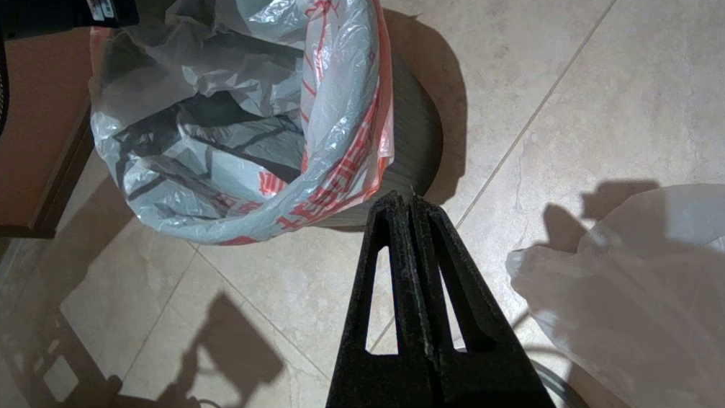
front-most of the point at (643, 407), the black bin at (415, 133) - the point at (643, 407)
depth to the point at (115, 110) - 16.1 inches
distance camera to the point at (193, 295) - 27.4 inches
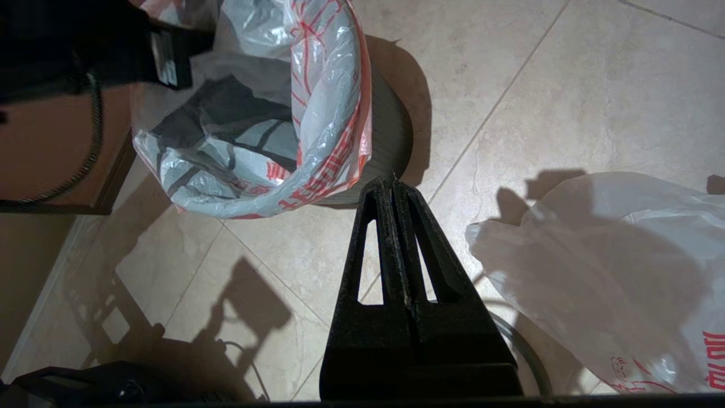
front-most of the point at (111, 237), the small round black plastic bin at (391, 136) - the small round black plastic bin at (391, 136)
depth to the point at (441, 131) - 21.1 inches
distance camera to the point at (506, 130) - 19.6 inches
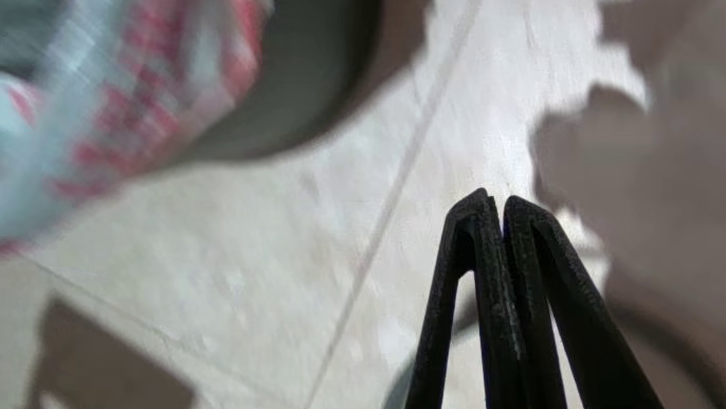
front-most of the point at (242, 343), the point at (28, 223) - the point at (28, 223)
depth to the point at (19, 176) - 9.3 inches
distance camera to the point at (112, 362) - 22.9 inches
